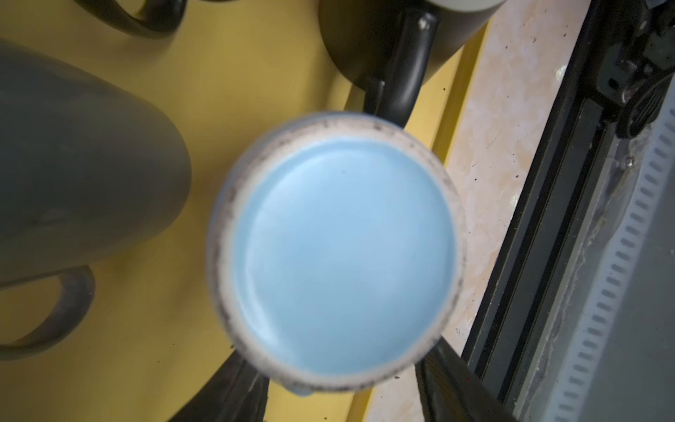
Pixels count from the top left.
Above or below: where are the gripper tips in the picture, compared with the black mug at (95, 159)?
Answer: below
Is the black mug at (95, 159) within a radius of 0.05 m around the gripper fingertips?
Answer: no
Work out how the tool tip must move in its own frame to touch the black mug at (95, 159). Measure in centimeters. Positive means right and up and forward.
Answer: -7.7, 6.6, 0.9
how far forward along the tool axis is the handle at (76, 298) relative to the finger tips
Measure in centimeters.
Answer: 2.0
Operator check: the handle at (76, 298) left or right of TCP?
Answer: left
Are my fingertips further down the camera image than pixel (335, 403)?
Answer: no
